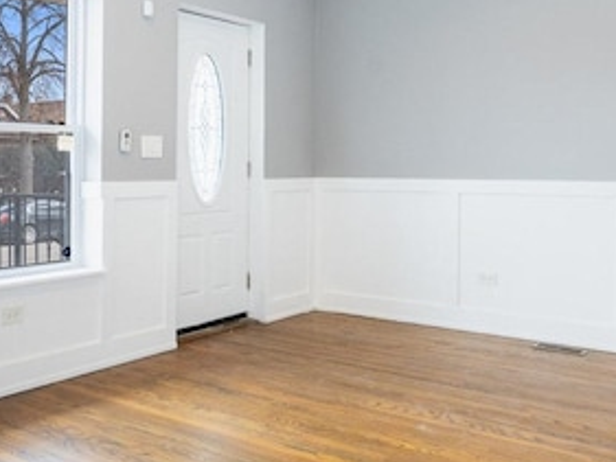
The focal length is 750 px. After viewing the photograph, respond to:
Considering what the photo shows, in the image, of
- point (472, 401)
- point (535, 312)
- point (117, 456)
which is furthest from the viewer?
point (535, 312)

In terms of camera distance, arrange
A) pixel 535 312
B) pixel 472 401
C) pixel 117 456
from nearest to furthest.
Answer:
pixel 117 456, pixel 472 401, pixel 535 312

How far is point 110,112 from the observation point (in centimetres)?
418

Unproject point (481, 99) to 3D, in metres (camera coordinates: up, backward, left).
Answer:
(0.94, -5.44, -1.20)

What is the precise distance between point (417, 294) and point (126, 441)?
3056mm

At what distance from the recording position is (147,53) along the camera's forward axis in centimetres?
441

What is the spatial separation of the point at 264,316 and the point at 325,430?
2290 millimetres

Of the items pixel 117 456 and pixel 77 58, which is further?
pixel 77 58

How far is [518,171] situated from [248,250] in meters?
1.98

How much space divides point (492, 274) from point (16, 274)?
128 inches

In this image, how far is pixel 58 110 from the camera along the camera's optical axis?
407 centimetres

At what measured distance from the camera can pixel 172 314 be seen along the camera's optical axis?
476 centimetres

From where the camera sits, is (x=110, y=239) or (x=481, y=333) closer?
(x=110, y=239)

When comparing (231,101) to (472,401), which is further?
(231,101)

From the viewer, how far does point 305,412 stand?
365cm

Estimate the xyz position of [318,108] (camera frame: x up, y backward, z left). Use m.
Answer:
(1.01, -6.09, -0.07)

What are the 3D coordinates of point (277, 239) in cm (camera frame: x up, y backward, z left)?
(-6, -574, 25)

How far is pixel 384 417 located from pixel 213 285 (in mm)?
2060

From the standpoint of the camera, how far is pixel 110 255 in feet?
14.0

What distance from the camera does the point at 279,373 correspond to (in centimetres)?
432

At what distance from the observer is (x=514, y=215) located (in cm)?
538

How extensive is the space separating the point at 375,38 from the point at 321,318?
86.6 inches

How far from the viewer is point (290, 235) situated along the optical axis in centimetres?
588
